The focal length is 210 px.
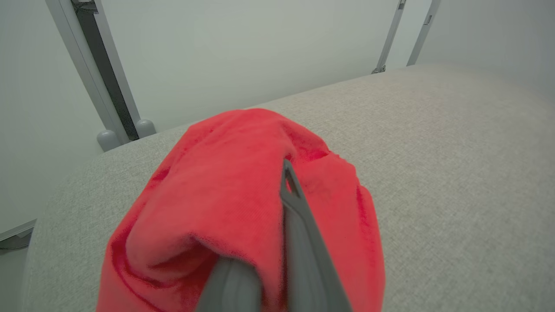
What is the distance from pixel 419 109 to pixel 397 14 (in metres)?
0.780

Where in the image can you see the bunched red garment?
(217, 195)

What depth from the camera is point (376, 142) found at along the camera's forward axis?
25.4 cm

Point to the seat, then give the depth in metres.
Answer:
[455,152], 0.244 metres

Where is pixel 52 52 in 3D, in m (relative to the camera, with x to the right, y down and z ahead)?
(-0.382, -0.174, 0.337)

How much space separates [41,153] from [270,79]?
22.69 inches

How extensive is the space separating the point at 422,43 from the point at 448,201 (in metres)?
0.925

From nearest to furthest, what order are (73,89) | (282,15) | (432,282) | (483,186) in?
(432,282) → (483,186) → (73,89) → (282,15)

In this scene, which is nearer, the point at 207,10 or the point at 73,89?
the point at 73,89

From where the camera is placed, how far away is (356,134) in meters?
0.268

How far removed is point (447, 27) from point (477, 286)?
958 millimetres

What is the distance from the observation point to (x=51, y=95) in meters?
0.367

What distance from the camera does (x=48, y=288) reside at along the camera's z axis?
140 millimetres

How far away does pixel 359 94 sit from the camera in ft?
1.227

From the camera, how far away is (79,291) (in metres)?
0.135

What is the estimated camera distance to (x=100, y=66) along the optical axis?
0.396 m

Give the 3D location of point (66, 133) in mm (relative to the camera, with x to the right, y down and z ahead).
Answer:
(-429, -42, 413)

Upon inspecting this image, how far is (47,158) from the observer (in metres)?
0.413

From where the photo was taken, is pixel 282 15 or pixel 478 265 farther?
pixel 282 15
